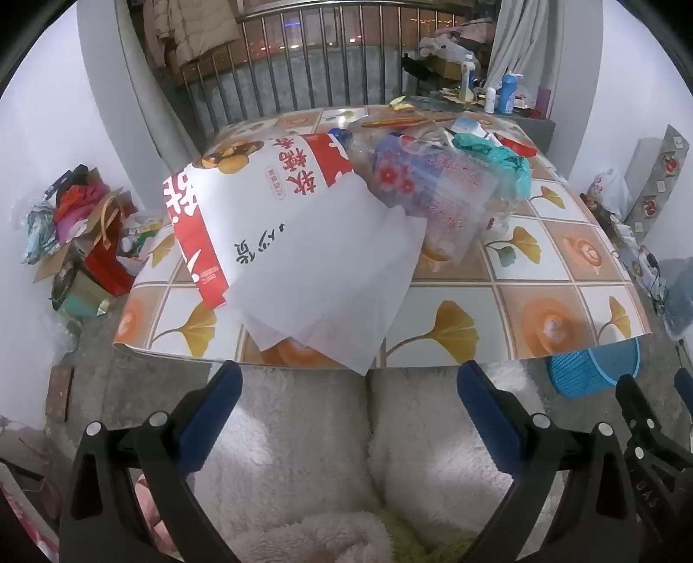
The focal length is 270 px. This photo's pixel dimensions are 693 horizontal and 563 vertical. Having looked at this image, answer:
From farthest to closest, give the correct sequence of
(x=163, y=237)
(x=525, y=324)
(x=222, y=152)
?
(x=163, y=237), (x=222, y=152), (x=525, y=324)

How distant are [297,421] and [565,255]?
0.313 metres

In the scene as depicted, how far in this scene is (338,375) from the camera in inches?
8.29

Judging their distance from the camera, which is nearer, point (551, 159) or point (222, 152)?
point (222, 152)

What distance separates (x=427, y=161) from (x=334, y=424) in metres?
0.235

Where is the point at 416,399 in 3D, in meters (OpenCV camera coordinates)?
(0.050, 0.076, 0.174)

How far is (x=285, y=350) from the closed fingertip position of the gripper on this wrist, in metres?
0.069

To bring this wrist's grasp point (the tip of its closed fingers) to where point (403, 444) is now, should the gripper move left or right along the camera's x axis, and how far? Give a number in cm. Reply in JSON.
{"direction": "right", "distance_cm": 4.3}

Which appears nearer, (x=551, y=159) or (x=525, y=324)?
(x=525, y=324)

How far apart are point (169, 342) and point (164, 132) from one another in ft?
4.613

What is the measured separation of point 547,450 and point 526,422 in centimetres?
1.4

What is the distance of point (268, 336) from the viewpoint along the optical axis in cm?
18.8

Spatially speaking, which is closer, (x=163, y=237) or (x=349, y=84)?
(x=163, y=237)

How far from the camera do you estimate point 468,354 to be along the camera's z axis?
17.3 centimetres

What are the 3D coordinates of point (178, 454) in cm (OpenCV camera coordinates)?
(-4.5, 4.4, 5.2)

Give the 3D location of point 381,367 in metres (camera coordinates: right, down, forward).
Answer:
(0.024, 0.051, 0.175)

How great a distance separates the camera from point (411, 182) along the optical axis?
22.7 centimetres

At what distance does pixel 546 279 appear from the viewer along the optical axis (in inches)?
8.04

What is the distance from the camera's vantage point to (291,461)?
16.4 centimetres

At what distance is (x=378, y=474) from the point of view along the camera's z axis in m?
0.170

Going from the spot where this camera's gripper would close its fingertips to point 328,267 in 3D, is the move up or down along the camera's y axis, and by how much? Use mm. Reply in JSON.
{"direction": "up", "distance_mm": 54}

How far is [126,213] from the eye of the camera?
2.854 feet

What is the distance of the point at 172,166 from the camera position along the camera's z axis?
111.3 cm

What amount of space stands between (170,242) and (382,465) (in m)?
0.323

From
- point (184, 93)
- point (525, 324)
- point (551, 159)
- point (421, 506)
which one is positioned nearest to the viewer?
point (421, 506)

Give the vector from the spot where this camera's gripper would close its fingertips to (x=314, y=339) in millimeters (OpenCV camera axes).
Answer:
(-22, -1, 55)

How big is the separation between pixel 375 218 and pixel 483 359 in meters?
0.147
